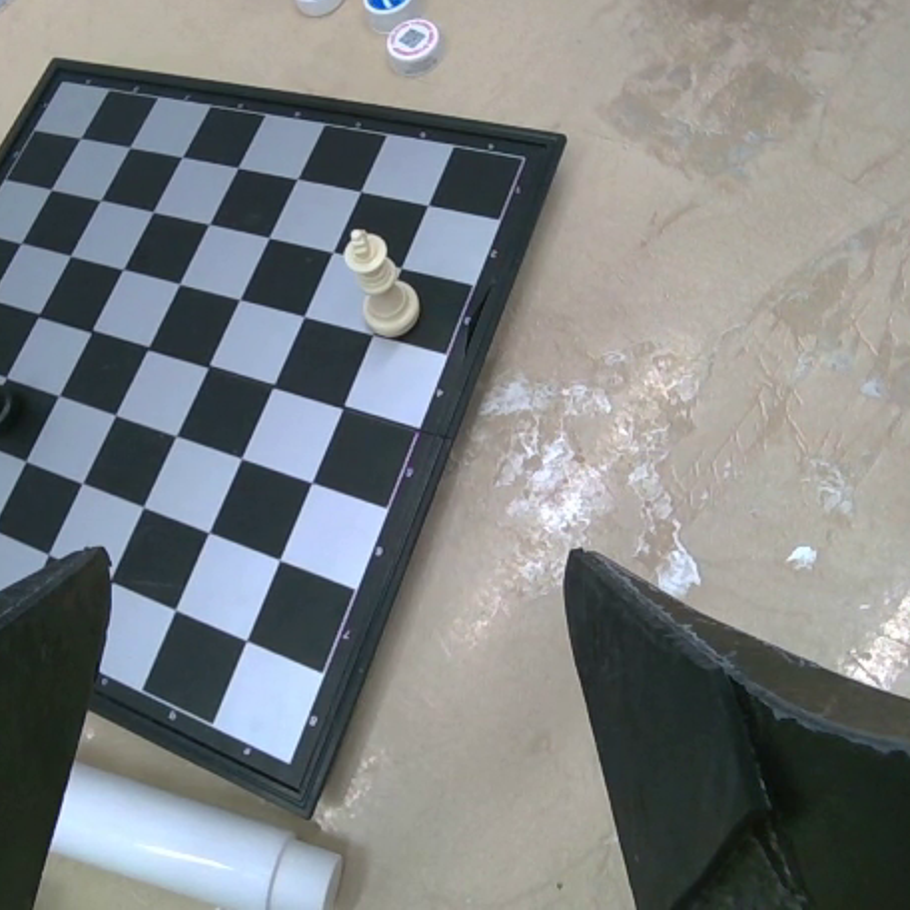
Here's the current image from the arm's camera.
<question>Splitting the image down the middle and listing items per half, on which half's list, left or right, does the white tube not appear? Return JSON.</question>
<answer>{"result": "right"}</answer>
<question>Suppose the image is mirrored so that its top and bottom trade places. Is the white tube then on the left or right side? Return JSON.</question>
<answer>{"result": "left"}</answer>
